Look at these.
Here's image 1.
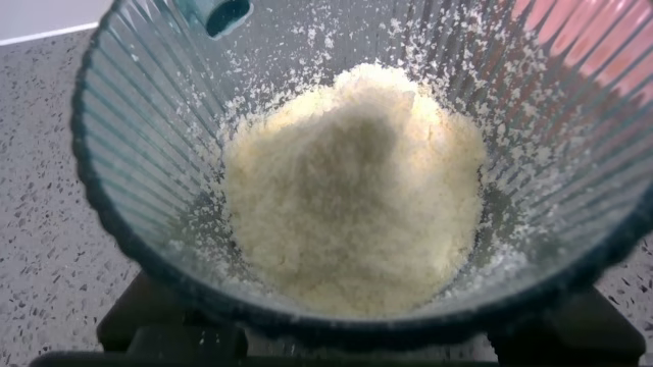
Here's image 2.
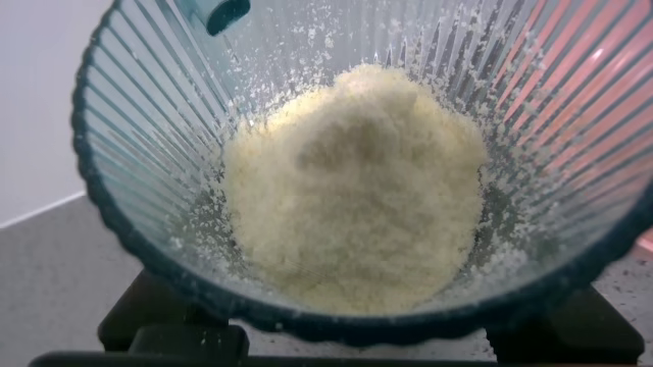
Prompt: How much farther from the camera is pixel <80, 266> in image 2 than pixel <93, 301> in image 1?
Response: 18.1 cm

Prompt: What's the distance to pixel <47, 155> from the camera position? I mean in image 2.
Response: 32.6 cm

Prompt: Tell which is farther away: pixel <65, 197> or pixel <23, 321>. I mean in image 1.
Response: pixel <65, 197>

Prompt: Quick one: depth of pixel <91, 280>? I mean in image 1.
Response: 15.4 cm

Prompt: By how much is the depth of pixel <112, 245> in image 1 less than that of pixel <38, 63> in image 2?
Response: 8.0 cm

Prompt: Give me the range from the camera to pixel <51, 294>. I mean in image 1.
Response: 15.4 cm

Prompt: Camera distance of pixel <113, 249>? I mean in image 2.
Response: 32.4 cm

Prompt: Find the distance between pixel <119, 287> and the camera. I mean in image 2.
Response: 30.2 cm

